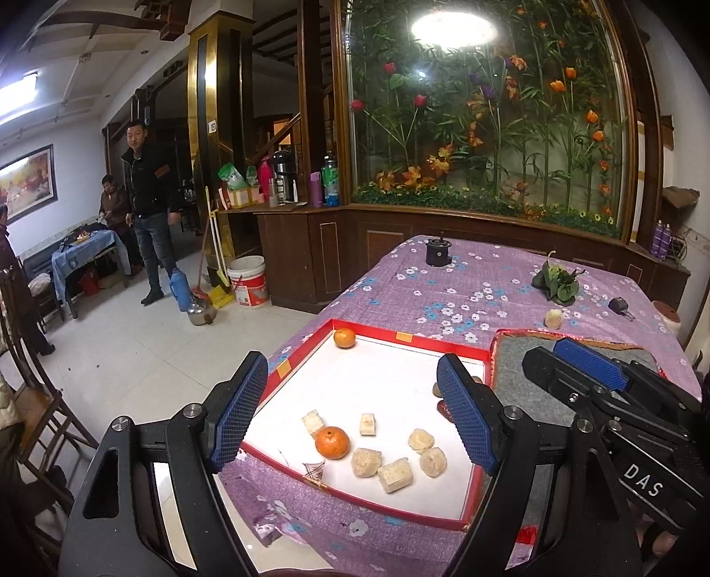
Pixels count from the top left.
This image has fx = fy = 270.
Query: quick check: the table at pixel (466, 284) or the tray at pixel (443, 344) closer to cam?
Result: the tray
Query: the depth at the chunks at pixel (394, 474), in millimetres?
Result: about 204 millimetres
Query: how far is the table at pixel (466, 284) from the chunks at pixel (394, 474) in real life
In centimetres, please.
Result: about 51.0 centimetres
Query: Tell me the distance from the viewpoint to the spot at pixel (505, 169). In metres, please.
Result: about 1.275 metres
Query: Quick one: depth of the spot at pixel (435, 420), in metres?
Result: about 0.287 metres
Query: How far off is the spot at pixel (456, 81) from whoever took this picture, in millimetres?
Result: about 1113 millimetres
